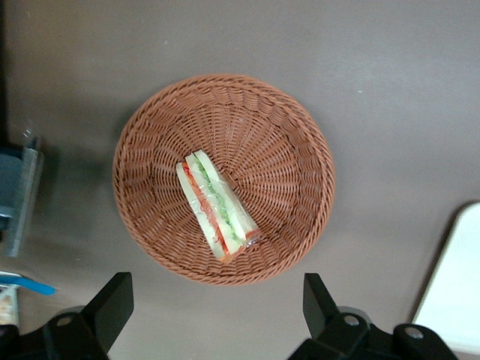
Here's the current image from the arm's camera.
Is this statement false or true: the sandwich is larger than the basket at column 284, row 143 in real life?
false
Assuming grippers parked at each side edge of the image and the closer one picks things up, will the left gripper pick up the tray at column 457, row 285?
no
If the sandwich were laid flat and centered on top of the basket at column 284, row 143, would it overhang the edges?
no
